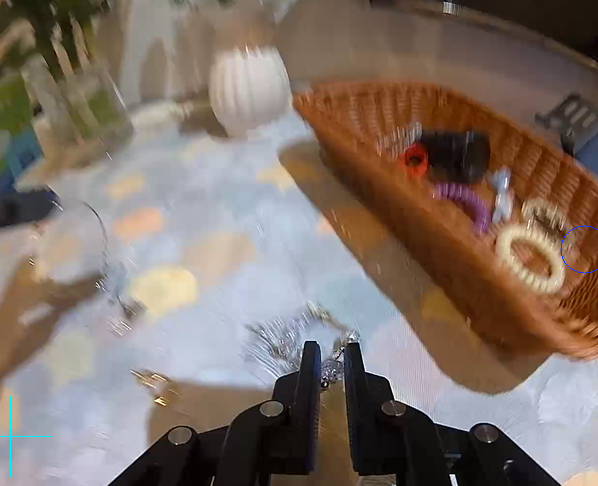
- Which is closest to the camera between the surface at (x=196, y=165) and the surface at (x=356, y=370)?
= surface at (x=356, y=370)
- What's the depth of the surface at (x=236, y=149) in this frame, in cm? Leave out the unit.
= 33.4
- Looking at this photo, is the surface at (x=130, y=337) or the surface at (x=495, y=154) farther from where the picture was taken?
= surface at (x=495, y=154)
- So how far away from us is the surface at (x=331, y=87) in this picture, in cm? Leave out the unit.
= 26.2
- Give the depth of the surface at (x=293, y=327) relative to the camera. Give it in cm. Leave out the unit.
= 16.1
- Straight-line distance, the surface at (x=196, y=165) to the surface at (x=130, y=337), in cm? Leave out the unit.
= 21.0
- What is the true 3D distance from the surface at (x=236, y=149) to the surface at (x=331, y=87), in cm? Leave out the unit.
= 13.1
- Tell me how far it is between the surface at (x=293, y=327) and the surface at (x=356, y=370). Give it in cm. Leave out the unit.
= 6.9
